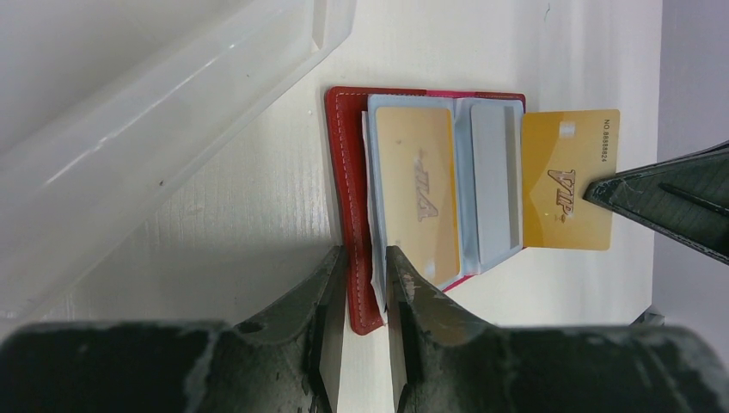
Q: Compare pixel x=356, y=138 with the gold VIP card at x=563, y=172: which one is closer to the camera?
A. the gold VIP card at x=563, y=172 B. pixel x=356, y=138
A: B.
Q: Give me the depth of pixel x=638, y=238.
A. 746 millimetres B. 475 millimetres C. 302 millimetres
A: B.
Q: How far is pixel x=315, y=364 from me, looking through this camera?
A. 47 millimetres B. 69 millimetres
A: B.
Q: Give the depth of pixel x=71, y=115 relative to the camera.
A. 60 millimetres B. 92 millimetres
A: B.
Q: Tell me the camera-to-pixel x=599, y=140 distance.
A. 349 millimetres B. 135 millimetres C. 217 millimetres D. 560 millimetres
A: C.
